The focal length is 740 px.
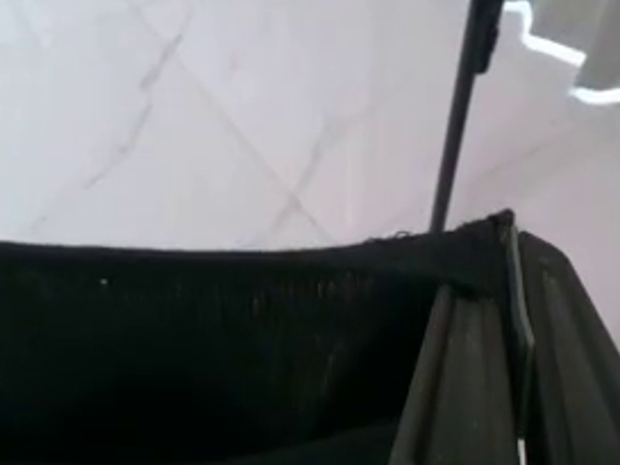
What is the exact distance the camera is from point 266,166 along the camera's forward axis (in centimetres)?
143.5

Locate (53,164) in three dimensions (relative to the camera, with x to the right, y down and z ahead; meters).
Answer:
(-0.451, -0.120, 1.434)

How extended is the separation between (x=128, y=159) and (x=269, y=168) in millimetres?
255

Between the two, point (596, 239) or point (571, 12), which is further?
point (571, 12)

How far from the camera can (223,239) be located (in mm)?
1329

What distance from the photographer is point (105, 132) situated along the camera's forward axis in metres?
1.48

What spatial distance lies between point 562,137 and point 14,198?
3.377ft

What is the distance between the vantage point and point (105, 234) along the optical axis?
1336 millimetres

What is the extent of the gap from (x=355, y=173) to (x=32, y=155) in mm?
582

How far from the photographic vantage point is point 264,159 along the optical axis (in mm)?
1448

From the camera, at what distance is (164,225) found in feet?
4.44

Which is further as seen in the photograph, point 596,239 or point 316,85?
point 316,85

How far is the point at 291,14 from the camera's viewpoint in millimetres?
1701

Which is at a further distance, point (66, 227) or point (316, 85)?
point (316, 85)

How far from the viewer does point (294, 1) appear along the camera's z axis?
172.8 centimetres

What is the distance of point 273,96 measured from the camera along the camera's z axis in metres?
1.55

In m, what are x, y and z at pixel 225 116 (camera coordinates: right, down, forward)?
(-0.157, -0.226, 1.514)

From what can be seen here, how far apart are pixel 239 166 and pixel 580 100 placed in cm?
72.6

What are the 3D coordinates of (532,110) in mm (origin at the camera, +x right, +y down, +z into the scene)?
(468, -260, 1518)

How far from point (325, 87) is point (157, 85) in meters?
0.33

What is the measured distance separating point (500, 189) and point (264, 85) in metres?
0.53
